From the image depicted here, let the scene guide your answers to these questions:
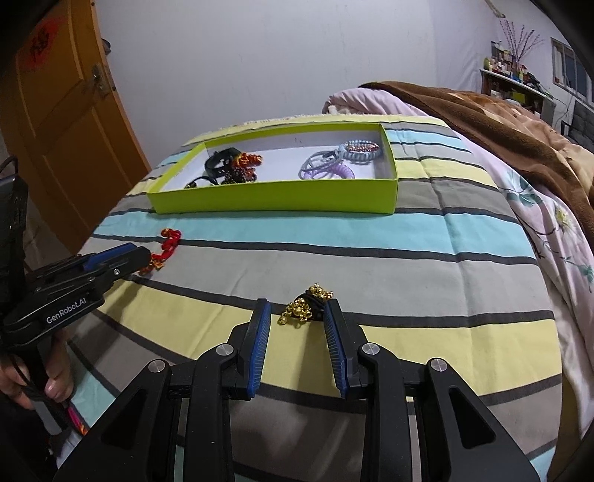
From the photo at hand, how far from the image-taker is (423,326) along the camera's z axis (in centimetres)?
11.5

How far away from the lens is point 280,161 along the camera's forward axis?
0.28 metres

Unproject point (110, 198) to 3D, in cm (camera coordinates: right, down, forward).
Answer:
(-100.6, -27.5, 92.1)

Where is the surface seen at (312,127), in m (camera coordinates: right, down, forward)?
(0.023, -0.167, 0.281)

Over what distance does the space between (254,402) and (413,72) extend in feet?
6.09

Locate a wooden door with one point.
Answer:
(63, 122)

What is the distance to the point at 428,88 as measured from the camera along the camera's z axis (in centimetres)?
49.1

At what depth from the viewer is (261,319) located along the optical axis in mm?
102

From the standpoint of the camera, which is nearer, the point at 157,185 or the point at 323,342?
the point at 323,342

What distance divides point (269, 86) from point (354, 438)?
4.618 feet

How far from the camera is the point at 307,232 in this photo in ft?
0.60

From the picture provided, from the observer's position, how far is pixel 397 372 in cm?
6.4

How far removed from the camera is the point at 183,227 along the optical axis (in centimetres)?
22.5

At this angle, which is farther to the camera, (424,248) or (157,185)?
(157,185)

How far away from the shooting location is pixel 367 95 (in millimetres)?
522

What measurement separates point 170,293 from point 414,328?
0.18 m

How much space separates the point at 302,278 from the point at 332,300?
0.138 feet
